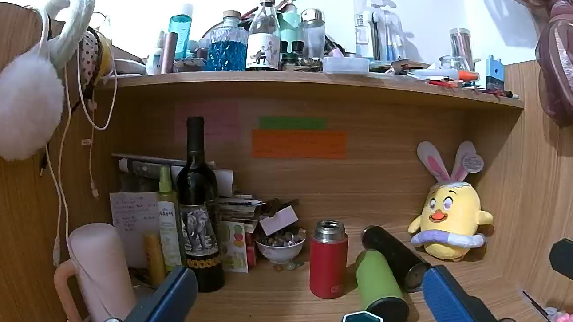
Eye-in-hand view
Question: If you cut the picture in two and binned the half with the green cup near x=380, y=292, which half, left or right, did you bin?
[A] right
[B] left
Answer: [A]

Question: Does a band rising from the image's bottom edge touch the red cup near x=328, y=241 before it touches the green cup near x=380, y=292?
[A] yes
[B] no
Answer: [B]

